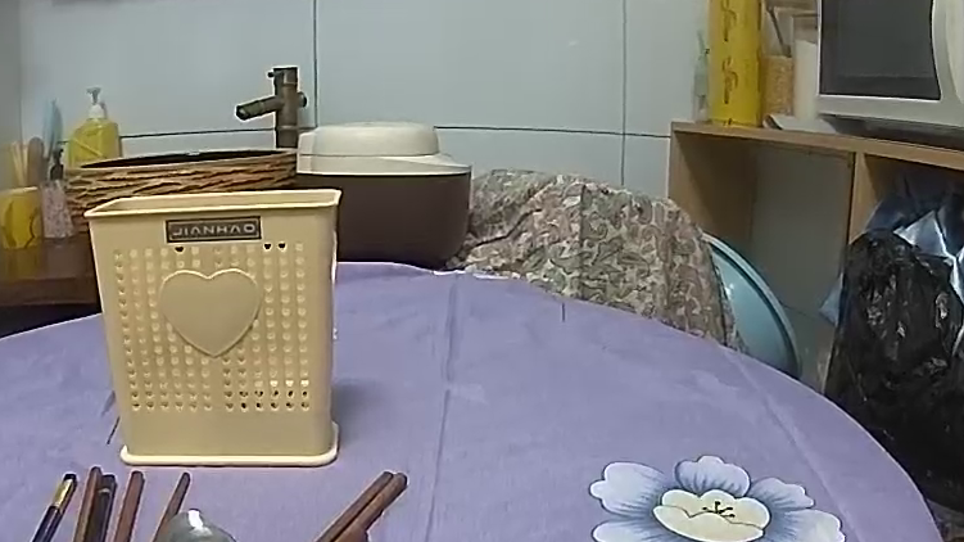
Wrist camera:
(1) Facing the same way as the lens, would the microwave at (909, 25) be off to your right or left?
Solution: Right.
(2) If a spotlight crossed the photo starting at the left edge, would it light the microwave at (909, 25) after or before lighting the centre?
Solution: After.
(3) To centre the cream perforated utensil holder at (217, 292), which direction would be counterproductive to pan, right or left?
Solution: Right.
